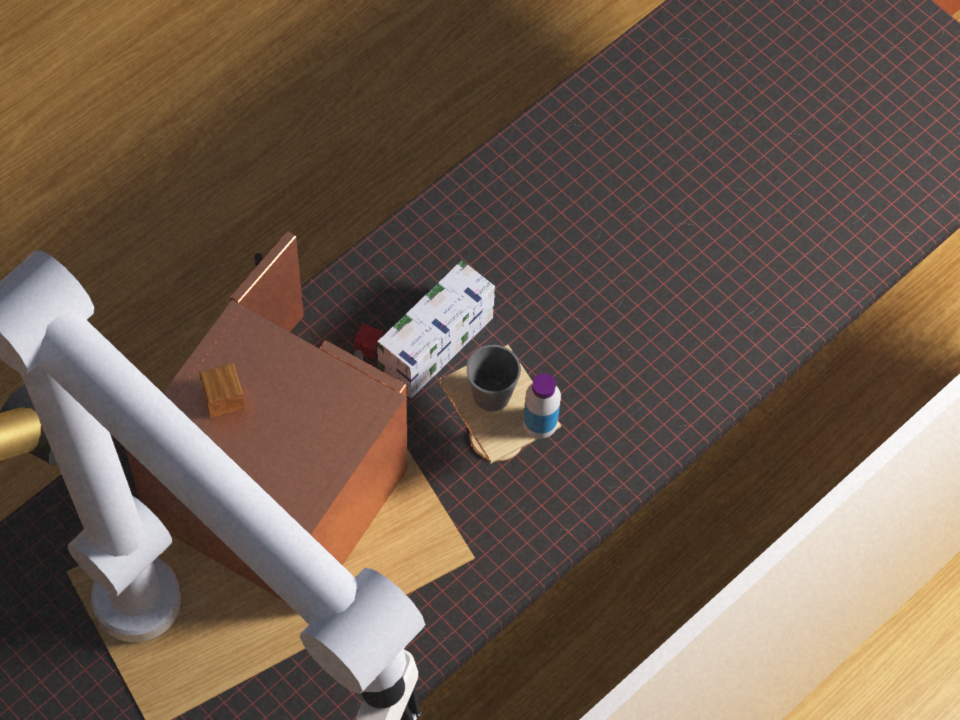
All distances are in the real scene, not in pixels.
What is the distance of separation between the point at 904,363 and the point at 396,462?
1.31 metres

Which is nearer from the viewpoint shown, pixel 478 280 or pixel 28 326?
pixel 28 326

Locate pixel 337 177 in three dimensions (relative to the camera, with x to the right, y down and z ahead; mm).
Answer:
(-256, -328, 4200)

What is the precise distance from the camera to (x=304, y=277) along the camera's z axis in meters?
4.11

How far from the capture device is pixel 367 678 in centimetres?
233.8

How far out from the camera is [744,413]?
320.5 cm

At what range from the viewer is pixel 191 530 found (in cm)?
302.6

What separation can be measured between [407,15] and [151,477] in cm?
165.4

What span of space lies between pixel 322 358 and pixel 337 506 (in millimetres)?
195

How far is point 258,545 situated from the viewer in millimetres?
2343

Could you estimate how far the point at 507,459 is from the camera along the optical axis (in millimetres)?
3153

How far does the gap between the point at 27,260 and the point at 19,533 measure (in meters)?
0.80

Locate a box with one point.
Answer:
(436, 328)

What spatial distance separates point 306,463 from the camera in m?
2.90

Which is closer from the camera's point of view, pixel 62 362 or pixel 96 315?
pixel 62 362

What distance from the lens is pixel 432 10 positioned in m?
4.37

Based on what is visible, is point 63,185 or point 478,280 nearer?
point 478,280

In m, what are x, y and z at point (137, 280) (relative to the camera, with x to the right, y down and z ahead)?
(-0.601, -0.140, 4.096)
